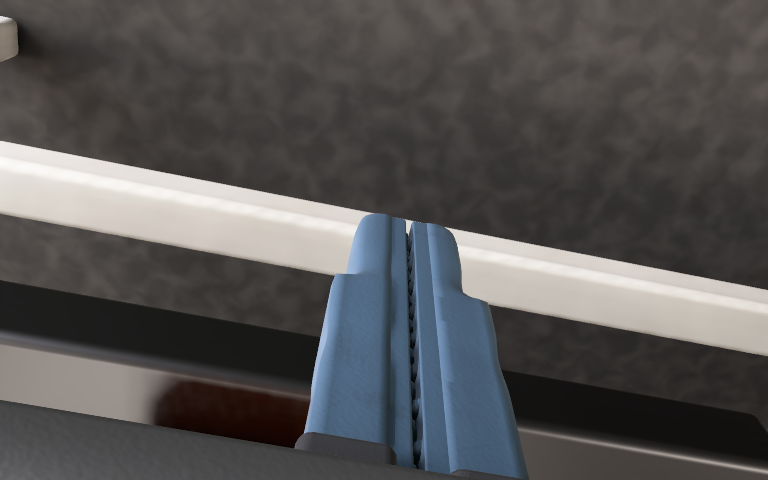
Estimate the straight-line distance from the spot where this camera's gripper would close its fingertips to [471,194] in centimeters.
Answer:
100.6

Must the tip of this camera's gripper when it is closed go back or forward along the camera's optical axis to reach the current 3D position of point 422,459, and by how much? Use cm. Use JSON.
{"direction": "back", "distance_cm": 6.7}

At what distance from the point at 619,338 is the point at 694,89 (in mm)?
495

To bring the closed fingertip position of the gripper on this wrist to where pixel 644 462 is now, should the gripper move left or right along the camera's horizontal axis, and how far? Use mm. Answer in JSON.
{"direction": "right", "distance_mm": 83}

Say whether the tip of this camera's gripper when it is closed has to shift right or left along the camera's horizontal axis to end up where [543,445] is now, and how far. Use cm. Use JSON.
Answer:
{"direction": "right", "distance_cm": 4.9}

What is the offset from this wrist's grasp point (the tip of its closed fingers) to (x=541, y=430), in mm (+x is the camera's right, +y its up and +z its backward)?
(48, -58, -59)

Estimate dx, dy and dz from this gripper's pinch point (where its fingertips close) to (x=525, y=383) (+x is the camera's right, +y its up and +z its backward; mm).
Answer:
(46, -47, -76)

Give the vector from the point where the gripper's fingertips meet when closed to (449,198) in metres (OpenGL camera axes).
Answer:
(0.112, 0.077, -0.996)

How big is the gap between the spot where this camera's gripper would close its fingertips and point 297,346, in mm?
82

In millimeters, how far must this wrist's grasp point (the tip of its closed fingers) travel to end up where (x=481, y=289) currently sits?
507

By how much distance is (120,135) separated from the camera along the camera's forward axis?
110.3cm

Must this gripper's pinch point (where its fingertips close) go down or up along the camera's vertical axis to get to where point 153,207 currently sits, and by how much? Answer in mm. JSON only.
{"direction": "up", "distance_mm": 34}

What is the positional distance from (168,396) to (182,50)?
0.94 meters

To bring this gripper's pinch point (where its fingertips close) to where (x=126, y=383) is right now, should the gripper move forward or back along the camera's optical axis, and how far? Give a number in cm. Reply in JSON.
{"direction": "forward", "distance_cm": 5.2}

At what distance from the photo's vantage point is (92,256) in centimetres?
121.3

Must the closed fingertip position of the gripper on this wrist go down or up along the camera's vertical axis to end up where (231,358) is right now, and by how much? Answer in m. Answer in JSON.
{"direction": "down", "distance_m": 0.034}

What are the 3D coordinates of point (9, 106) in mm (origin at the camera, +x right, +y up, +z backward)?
(-623, 222, -1083)

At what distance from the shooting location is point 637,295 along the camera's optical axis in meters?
0.65

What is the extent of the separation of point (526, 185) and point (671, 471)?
945 mm

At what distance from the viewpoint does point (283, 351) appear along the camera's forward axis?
0.712ft
